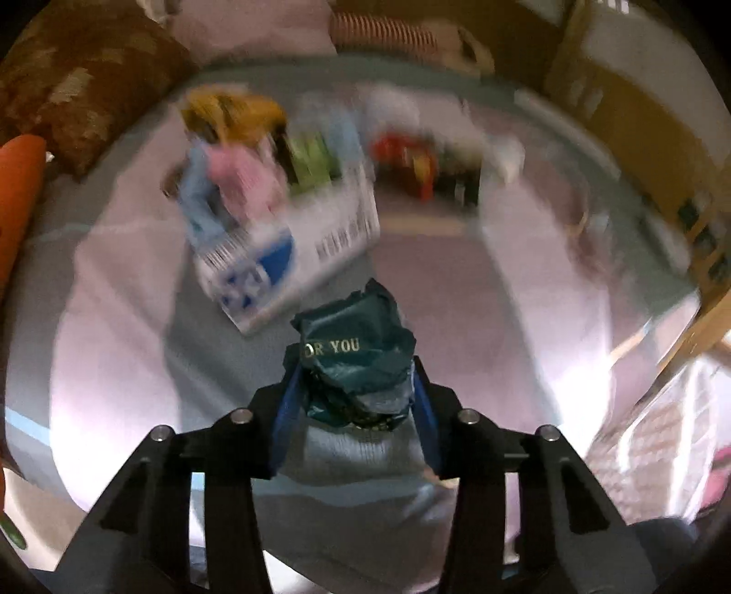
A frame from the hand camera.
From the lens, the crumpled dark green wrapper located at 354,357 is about 96mm away.
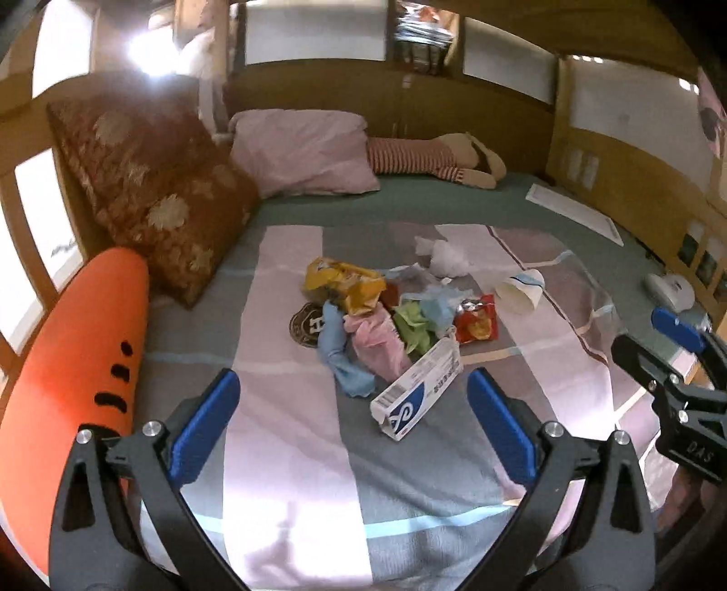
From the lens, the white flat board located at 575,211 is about 922mm away.
